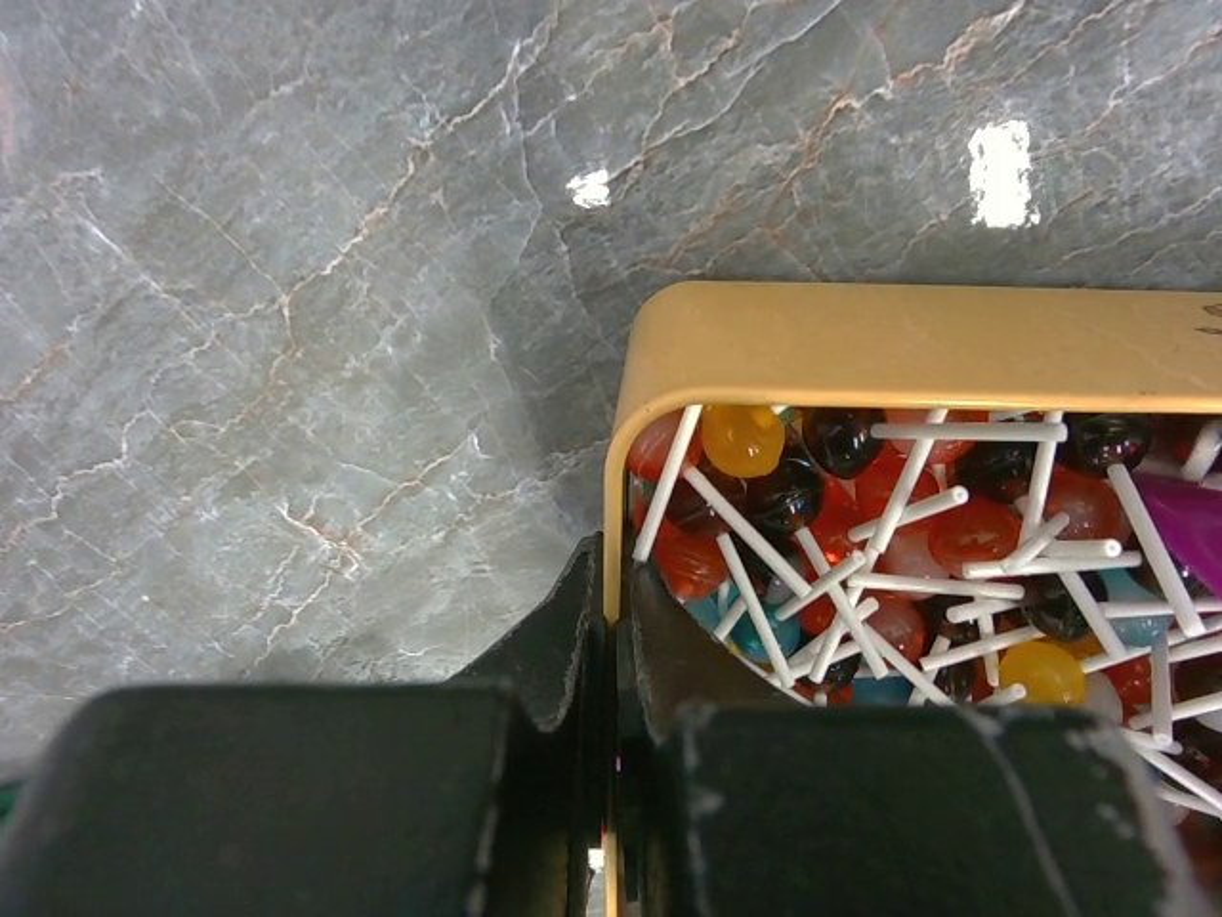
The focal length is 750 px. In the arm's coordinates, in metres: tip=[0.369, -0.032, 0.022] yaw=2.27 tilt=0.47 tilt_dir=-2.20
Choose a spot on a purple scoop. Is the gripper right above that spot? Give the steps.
Purple scoop: at (1186, 511)
Where the gripper would land: (620, 529)
Offset right in the image ≈ 0.100 m
Offset up in the image ≈ 0.016 m
Image right, in the arm's axes = (cos(yaw), sin(yaw)) = (cos(2.27), sin(2.27)) = (-0.644, 0.765)
Image up, in the arm's axes = (-sin(yaw), cos(yaw)) = (-0.765, -0.644)
Move = offset right × image right + offset up × image up = 0.100 × (-0.644, 0.765) + 0.016 × (-0.765, -0.644) = (-0.077, 0.066) m
Target = tip + move = (0.369, -0.032) + (-0.077, 0.066) = (0.292, 0.034) m
Distance to move = √((-0.077)² + 0.066²) = 0.101 m
Lined up (within 0.02 m)? 0.101 ≥ 0.02, so no
